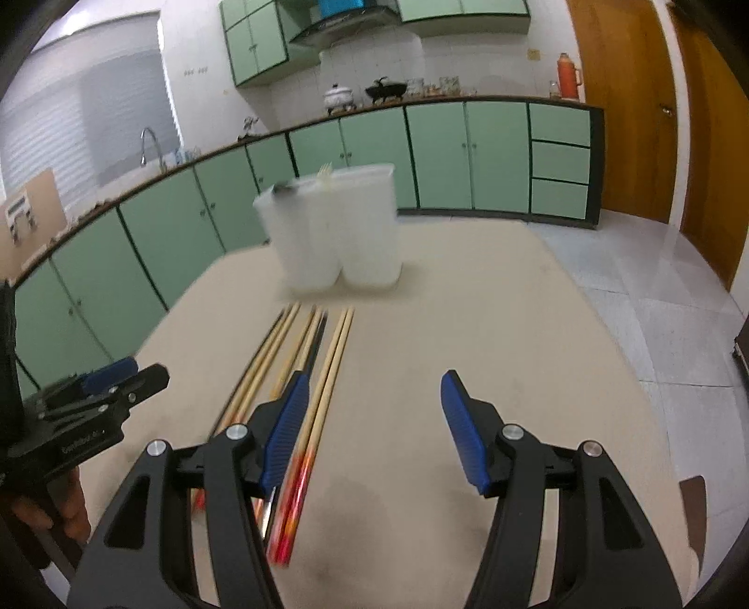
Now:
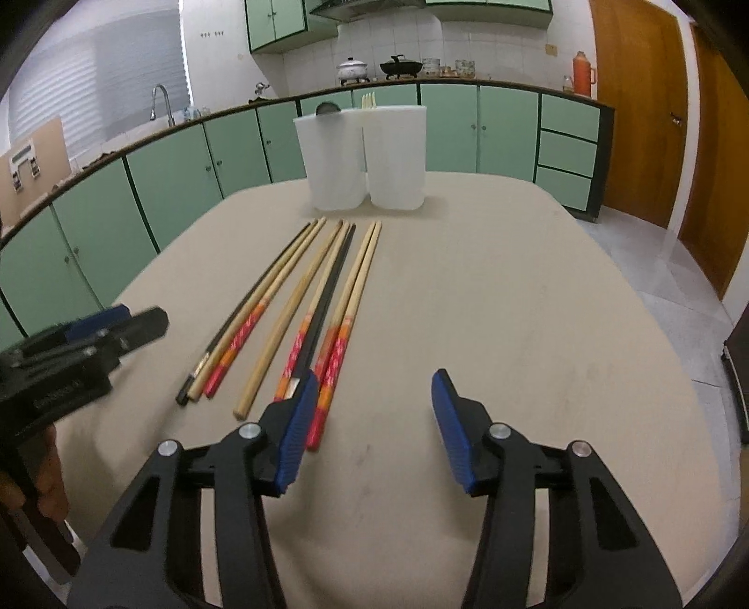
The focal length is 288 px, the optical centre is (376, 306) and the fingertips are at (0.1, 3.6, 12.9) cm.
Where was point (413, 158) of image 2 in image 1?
[381, 232]
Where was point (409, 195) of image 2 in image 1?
[382, 269]
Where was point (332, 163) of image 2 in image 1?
[300, 243]
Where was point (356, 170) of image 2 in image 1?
[325, 247]
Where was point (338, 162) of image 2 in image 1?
[305, 242]
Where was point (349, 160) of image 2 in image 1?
[317, 238]
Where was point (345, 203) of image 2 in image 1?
[320, 280]
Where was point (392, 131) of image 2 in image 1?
[356, 207]
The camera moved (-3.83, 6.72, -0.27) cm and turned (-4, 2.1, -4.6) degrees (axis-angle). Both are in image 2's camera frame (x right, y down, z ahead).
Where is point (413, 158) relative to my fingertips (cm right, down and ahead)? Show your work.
In image 1: (381, 232)
Lens distortion: too large to triangulate
Estimated depth: about 28.5 cm
Right of the camera: about 4.1 cm
Down from the camera: about -16.4 cm
Offset = (right, down, depth) - fingertips = (4.1, -16.4, 28.5) - (0.1, 3.6, 12.9) = (4.0, -20.0, 15.6) cm
Between the fingers? no
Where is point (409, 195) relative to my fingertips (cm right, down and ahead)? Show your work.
In image 1: (382, 269)
Lens distortion: too large to triangulate
Estimated depth: about 31.4 cm
Right of the camera: about 3.9 cm
Down from the camera: about -12.8 cm
Offset = (right, down, depth) - fingertips = (3.9, -12.8, 31.4) - (0.1, 3.6, 12.9) = (3.8, -16.4, 18.5) cm
Between the fingers? no
